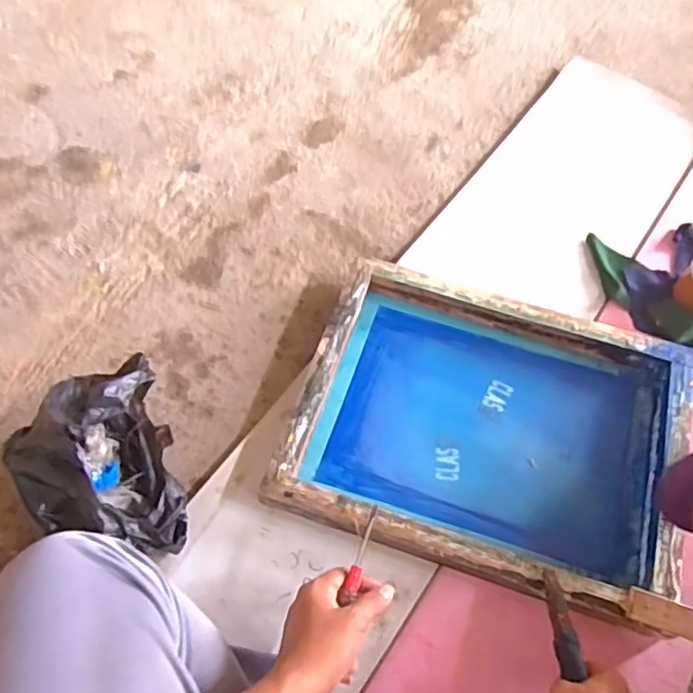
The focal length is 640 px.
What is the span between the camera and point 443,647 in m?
0.653

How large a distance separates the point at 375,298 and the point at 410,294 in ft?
0.156

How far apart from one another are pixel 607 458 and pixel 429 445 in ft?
0.709

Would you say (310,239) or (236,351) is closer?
(236,351)

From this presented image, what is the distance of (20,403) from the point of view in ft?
2.595

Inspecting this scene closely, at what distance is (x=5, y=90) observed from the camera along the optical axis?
106.6cm

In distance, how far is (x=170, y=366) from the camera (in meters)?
0.826

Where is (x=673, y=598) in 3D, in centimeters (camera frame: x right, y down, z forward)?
(33.9, 26.1, 64.5)

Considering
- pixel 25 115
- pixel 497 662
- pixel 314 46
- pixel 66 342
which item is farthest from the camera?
pixel 314 46

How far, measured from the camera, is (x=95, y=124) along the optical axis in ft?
3.415

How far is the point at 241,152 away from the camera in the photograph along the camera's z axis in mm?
1020

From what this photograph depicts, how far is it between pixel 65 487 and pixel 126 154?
575mm

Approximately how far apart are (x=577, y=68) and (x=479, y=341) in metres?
0.602

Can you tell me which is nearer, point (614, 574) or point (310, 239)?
point (614, 574)

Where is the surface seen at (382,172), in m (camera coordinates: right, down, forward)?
(0.057, -0.274, 1.016)

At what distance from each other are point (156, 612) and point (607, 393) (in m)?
0.592

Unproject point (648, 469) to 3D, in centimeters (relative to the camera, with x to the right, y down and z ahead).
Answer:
(36.3, 14.9, 75.5)

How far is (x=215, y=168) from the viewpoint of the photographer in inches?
39.57

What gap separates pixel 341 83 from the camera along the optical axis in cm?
112.1

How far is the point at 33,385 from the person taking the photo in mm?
802

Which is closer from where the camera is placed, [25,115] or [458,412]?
[458,412]

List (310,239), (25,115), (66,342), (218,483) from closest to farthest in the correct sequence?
(218,483) < (66,342) < (310,239) < (25,115)

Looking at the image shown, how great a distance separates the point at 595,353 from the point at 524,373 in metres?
0.094
